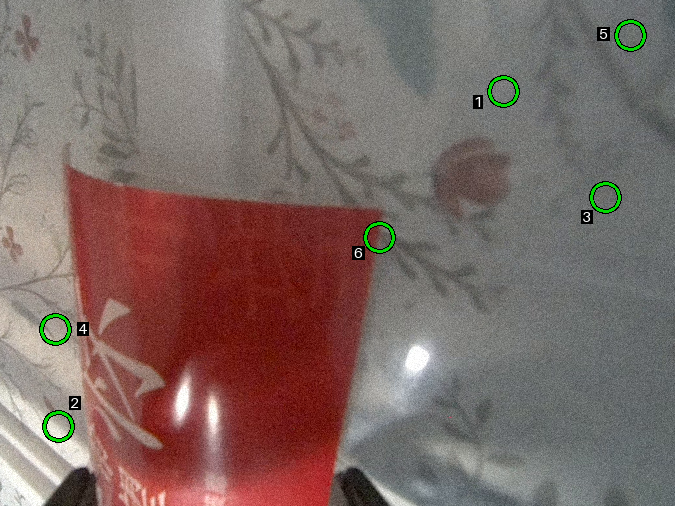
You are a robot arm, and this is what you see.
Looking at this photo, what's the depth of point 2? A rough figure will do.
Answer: Depth: 17 cm.
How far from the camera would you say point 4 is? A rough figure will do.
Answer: I'd estimate 15 cm.
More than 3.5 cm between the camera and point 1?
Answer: Yes.
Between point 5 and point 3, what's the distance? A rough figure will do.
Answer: Straight line: 2 cm.
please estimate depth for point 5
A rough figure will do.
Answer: That's 7 cm.
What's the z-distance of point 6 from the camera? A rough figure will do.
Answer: The depth is 9 cm.
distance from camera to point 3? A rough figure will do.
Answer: Around 8 cm.
